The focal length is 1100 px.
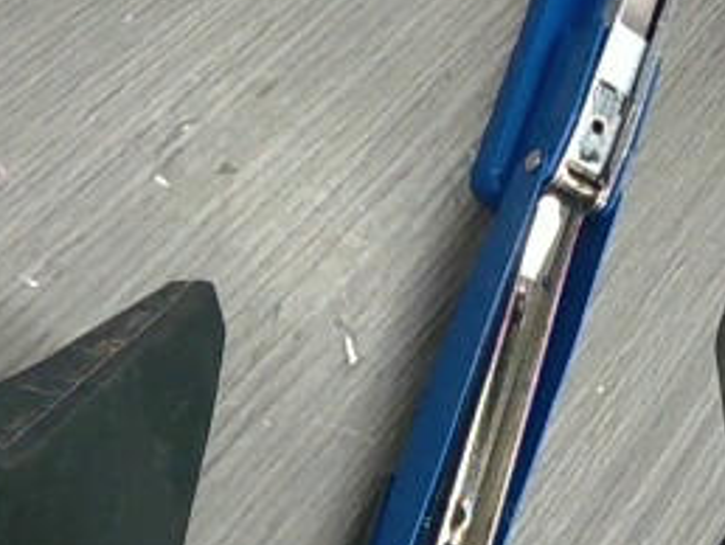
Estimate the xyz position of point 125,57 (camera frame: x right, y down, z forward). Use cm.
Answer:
(-5.2, -4.7, 24.5)

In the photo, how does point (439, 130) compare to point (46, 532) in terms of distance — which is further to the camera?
point (439, 130)

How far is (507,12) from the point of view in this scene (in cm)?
28.8

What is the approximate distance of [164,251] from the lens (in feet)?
0.804

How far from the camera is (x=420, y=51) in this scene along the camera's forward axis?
0.276 metres

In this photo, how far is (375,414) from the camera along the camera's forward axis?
0.859ft

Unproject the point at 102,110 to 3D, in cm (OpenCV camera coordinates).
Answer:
(-5.5, -3.5, 24.2)

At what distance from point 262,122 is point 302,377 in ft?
0.195

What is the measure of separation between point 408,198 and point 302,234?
2.9 centimetres

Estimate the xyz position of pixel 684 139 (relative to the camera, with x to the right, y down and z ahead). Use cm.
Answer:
(9.3, -3.8, 30.9)

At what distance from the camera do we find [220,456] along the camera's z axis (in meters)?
0.246

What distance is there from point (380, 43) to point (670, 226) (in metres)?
0.099

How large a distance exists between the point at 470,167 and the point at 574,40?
4.2cm

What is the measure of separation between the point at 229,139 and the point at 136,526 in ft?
0.479

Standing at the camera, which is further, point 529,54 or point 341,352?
point 529,54

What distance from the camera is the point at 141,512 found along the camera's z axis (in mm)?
121

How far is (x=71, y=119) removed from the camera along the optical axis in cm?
23.9

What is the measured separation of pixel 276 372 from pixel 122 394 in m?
0.141

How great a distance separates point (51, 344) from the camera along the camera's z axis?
0.234 meters

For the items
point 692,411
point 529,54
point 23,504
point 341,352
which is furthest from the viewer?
point 692,411

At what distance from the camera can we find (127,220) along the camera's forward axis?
9.55 inches

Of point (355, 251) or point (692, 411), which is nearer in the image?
point (355, 251)

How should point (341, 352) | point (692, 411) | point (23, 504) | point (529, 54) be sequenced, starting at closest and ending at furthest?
point (23, 504)
point (341, 352)
point (529, 54)
point (692, 411)
